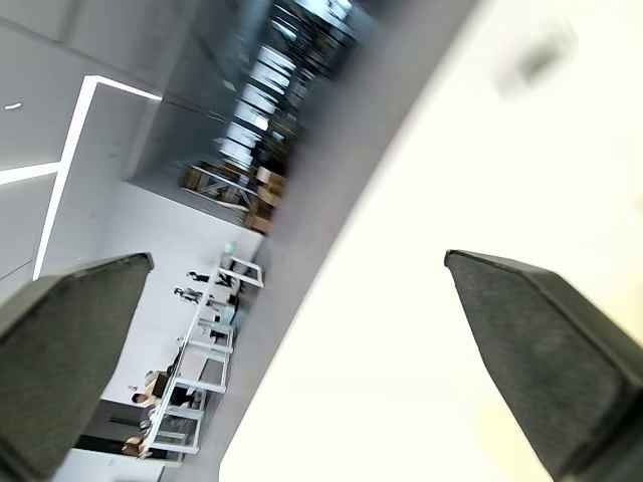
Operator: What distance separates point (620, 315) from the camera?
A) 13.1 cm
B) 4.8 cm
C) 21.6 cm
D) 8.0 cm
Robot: A)
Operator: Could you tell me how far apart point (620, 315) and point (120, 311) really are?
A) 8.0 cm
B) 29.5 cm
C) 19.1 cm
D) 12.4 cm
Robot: C)
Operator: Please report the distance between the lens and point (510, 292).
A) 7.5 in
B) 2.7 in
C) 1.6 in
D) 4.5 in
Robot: B)
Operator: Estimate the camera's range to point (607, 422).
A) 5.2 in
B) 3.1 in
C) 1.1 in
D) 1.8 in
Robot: D)
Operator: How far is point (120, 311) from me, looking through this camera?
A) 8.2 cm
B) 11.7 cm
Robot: A)
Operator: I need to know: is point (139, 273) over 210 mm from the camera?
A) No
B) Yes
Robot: A)
